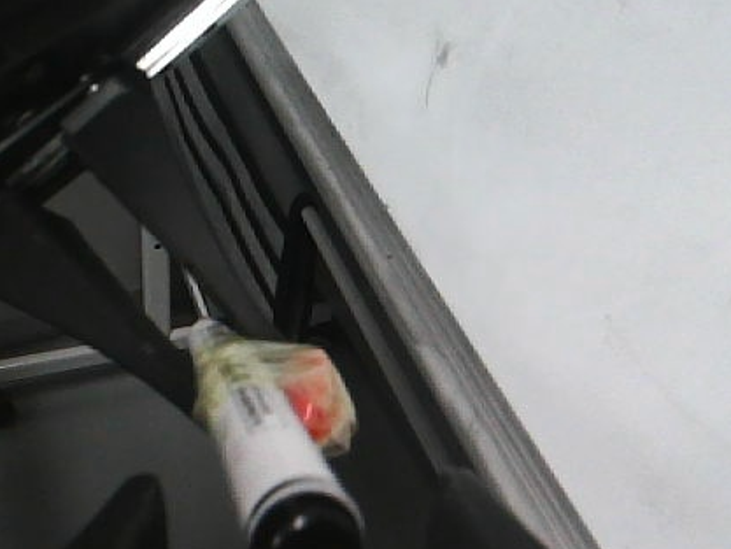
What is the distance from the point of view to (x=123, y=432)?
4.121ft

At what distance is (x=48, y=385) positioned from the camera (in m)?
1.29

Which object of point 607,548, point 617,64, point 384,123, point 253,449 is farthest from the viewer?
point 384,123

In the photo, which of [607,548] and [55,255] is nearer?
[55,255]

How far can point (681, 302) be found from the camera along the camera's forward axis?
0.27m

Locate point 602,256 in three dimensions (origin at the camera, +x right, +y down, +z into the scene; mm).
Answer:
(77, -6, 288)

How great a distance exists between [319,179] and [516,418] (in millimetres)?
150

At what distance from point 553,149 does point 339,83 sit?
0.406 ft

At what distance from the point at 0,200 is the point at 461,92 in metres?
0.22

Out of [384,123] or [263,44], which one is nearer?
[384,123]

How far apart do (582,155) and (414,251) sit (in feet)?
0.23

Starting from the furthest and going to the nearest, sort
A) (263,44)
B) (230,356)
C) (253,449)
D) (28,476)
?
1. (28,476)
2. (263,44)
3. (230,356)
4. (253,449)

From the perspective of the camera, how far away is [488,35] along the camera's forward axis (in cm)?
35.7

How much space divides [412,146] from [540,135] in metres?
0.06

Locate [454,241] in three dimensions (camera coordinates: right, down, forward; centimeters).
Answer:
(3.3, -1.2, 32.5)

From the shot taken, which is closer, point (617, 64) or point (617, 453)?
point (617, 453)

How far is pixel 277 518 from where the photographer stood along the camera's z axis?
10.8 cm

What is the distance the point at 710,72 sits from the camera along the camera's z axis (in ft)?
0.96

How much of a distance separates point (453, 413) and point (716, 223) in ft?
0.33

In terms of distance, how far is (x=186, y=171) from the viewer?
0.609 ft

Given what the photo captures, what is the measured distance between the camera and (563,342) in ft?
0.93

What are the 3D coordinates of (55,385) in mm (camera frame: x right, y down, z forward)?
(-480, 171, 1298)

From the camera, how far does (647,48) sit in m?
0.31
